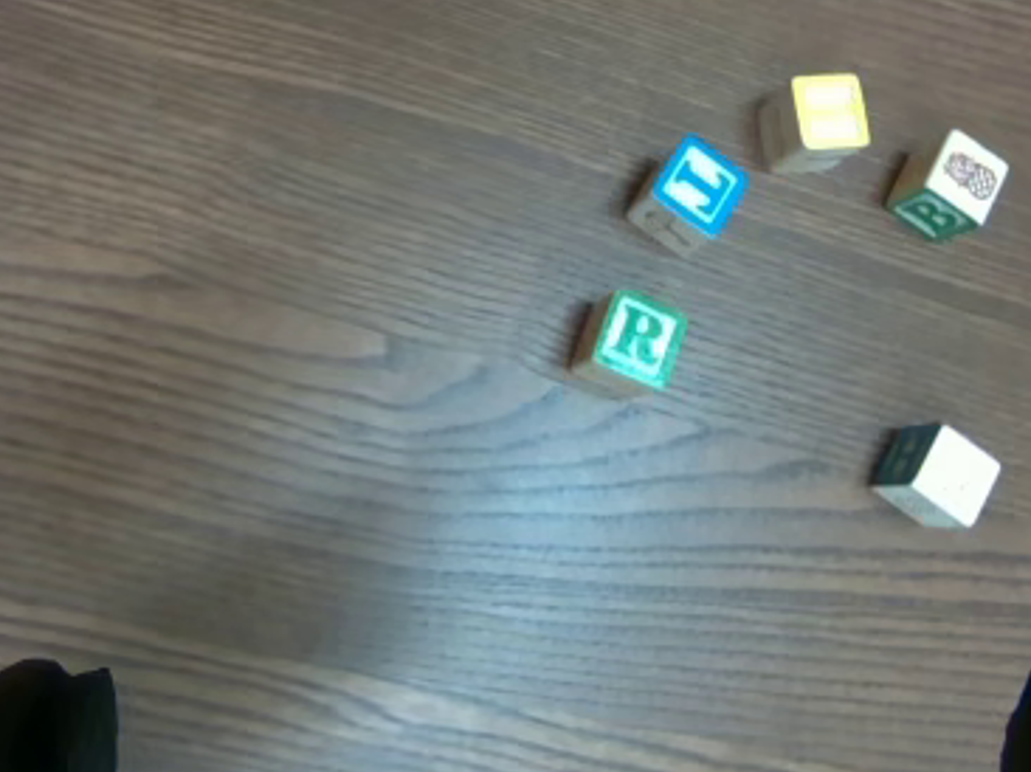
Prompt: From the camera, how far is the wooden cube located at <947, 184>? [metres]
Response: Roughly 0.37 metres.

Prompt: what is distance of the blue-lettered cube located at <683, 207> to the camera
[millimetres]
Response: Roughly 343 millimetres.

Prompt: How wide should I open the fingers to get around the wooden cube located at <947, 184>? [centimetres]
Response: Roughly 4 centimetres.

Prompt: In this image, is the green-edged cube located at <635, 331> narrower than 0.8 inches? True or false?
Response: False.

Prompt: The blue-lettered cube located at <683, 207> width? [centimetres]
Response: Roughly 3 centimetres.

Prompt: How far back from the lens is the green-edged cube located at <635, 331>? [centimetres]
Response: Roughly 33 centimetres.

